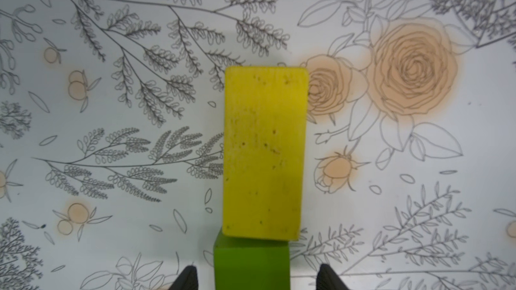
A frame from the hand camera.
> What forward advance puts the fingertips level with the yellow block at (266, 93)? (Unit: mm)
14 mm or so.
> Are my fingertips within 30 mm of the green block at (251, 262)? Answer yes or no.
Yes.
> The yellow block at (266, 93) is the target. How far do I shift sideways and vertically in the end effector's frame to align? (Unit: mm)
Go 4 mm to the right and 71 mm up.
